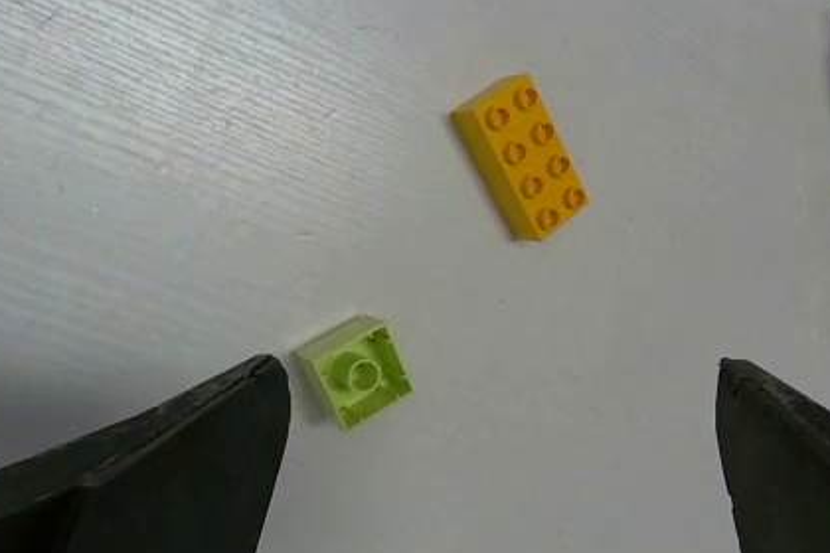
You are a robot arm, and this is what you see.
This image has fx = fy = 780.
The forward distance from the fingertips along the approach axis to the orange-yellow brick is 0.168 m.
